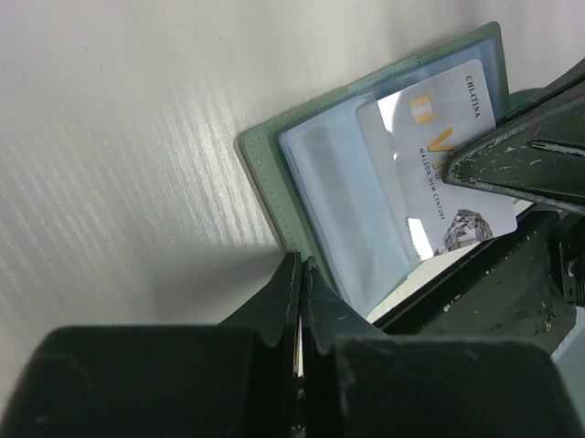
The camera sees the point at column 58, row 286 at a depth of 0.108 m.
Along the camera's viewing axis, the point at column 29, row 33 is 0.098 m out.
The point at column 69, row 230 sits 0.108 m from the camera.
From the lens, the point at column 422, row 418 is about 0.029 m away.
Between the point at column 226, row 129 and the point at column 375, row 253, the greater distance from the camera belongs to the point at column 375, row 253.
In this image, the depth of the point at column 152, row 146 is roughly 0.118 m.
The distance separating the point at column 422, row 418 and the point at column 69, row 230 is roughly 0.113 m.
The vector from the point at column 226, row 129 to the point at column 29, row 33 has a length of 0.061 m.
